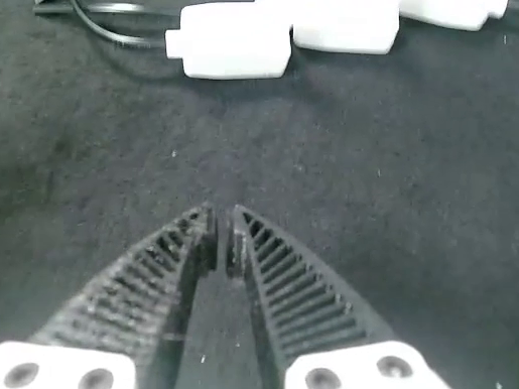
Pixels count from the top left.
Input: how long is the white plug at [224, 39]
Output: It's about 5.6 centimeters long.
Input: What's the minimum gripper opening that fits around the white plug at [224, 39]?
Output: Somewhere near 3.4 centimeters.
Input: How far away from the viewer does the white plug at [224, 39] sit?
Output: 20.4 centimeters.
